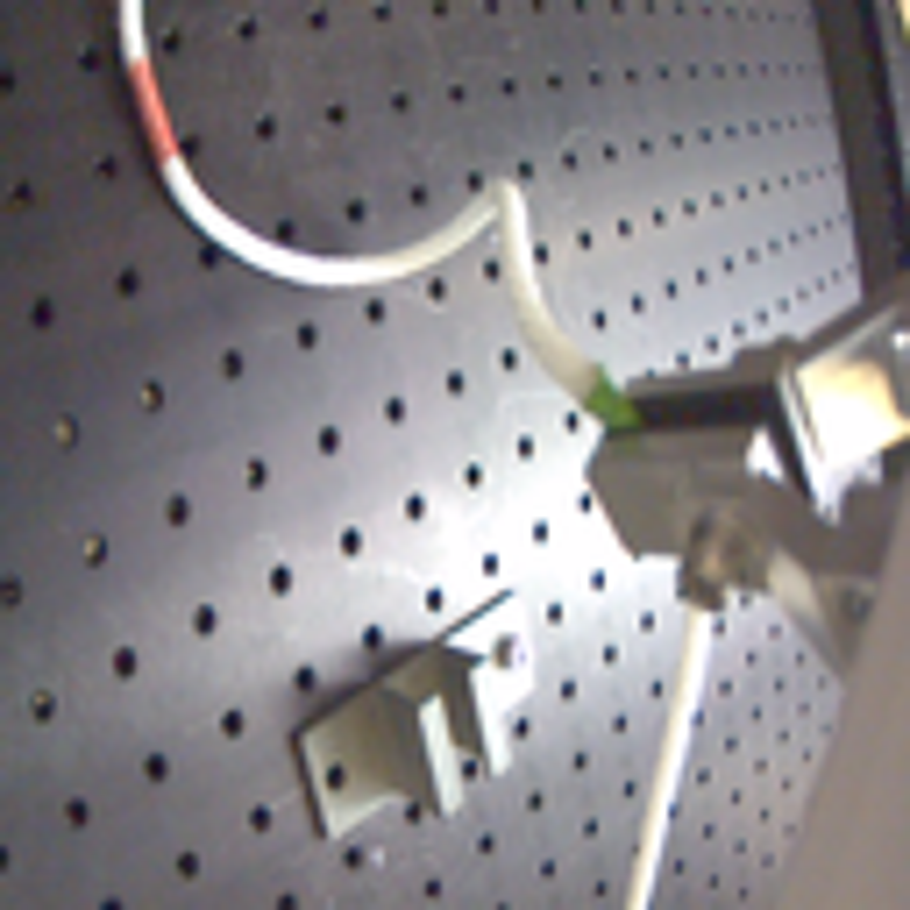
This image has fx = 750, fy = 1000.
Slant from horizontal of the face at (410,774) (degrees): 90
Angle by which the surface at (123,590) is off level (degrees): 0
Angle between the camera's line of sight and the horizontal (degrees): 55
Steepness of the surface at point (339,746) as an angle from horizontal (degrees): 1
